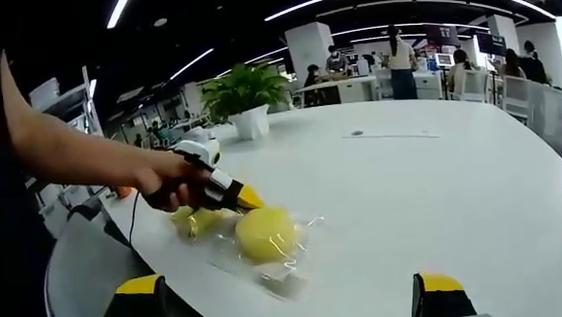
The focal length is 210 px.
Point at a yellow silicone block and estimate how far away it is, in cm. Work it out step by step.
Position in the image: (266, 230)
Edges: (242, 246), (294, 222)
Size in pixels = √((294 − 242)² + (246 − 222)²) = 57 px
Real size ≈ 7.7 cm
Depth = focal length × real size ÷ size in pixels = 210 × 7.7 ÷ 57 = 28.4 cm
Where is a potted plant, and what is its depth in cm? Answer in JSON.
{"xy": [238, 98], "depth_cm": 75.8}
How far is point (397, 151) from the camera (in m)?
0.442
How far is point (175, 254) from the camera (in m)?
0.322
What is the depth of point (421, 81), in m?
2.274
